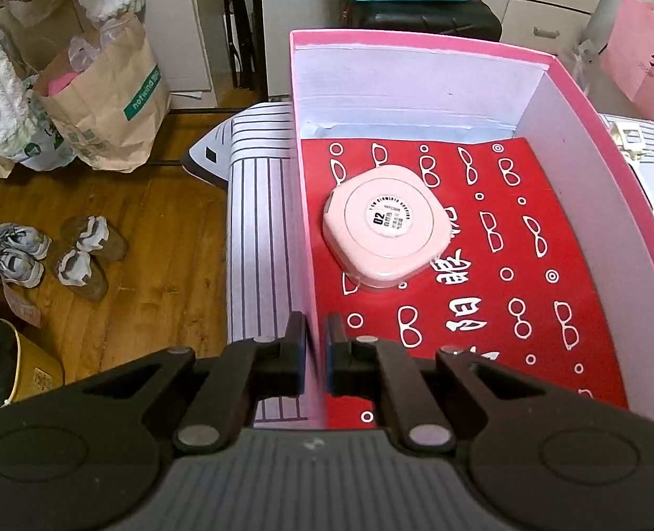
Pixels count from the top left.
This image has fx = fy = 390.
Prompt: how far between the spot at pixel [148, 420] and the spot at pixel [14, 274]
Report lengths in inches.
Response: 45.2

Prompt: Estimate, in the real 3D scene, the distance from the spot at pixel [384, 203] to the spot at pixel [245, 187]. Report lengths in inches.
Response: 4.2

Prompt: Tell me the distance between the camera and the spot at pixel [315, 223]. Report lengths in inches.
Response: 10.3

